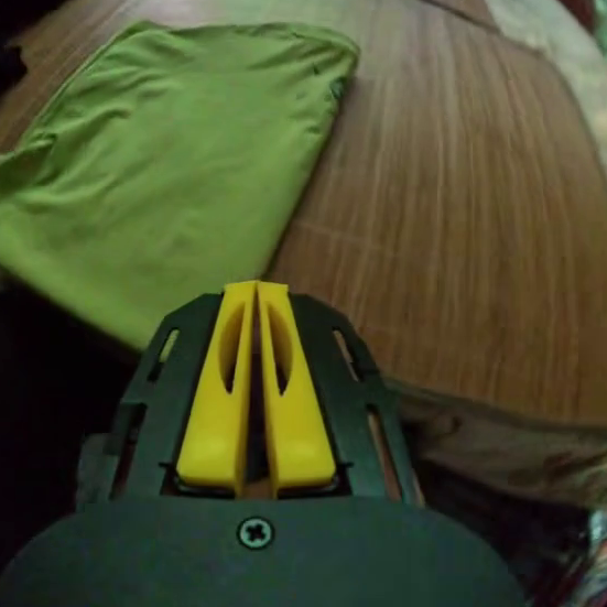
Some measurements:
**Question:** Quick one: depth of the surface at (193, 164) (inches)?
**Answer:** 11.8

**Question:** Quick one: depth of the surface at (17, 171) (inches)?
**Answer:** 9.8

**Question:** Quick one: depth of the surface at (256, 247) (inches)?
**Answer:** 11.3

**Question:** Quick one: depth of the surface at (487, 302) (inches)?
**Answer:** 12.2

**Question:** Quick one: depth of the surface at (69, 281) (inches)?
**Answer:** 9.7

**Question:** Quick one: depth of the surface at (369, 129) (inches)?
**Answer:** 13.6

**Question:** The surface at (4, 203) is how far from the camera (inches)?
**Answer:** 9.6

